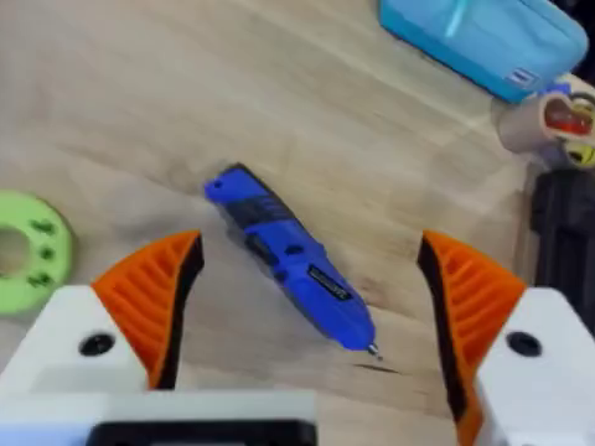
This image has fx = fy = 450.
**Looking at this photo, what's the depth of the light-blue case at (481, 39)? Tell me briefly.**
Looks like 17.9 in.

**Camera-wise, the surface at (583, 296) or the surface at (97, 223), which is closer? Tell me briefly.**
The surface at (97, 223), by the look of it.

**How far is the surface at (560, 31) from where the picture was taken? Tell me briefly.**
About 17.5 in from the camera.

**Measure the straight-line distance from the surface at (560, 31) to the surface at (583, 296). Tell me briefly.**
I get 10.9 in.

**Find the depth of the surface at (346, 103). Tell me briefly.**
The camera is 18.0 in from the surface at (346, 103).

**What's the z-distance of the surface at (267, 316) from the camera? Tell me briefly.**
Maybe 16.6 in.

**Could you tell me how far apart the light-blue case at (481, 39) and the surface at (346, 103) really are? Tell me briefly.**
The distance is about 6.0 in.

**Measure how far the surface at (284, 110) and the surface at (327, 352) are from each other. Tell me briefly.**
Somewhere around 9.3 in.

